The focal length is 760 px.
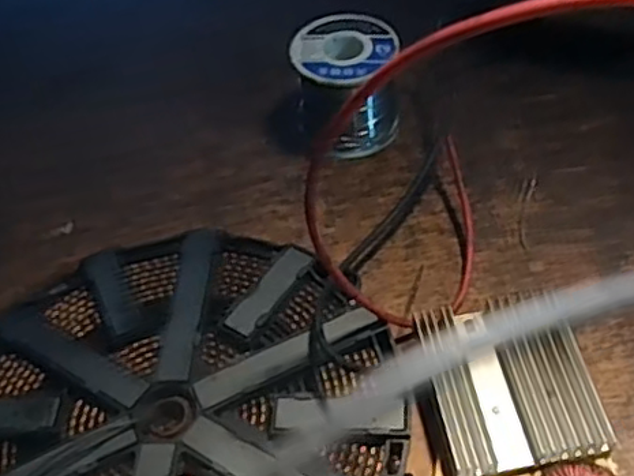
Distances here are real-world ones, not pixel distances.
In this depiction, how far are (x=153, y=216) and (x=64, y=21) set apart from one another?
6.17 inches

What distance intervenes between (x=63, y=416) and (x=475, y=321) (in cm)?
16.9

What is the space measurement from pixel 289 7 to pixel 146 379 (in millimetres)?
256

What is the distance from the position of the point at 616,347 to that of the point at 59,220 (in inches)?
10.54

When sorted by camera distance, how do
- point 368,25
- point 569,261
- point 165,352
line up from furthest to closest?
point 368,25, point 569,261, point 165,352

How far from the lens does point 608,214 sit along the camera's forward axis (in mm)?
353

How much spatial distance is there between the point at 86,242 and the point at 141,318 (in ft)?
0.242

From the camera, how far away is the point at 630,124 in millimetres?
389

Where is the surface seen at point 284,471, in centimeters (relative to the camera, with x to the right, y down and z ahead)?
(-1.2, 8.5, 27.2)

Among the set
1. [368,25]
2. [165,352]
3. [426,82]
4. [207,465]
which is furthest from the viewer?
[426,82]

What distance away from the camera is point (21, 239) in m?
0.372

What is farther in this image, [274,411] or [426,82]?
[426,82]

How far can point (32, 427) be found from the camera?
292mm

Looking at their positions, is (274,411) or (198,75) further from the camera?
(198,75)

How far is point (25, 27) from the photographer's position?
45.9 centimetres

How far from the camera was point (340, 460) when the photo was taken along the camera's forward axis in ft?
0.901

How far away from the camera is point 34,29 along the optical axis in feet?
1.503

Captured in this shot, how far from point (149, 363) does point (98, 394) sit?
0.023m

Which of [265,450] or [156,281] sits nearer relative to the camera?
[265,450]

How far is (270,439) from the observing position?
0.280 metres

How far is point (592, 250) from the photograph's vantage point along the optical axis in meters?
0.341

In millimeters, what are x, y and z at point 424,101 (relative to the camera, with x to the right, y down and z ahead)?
(59, -74, 416)

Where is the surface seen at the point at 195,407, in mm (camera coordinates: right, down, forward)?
(-47, 65, 290)
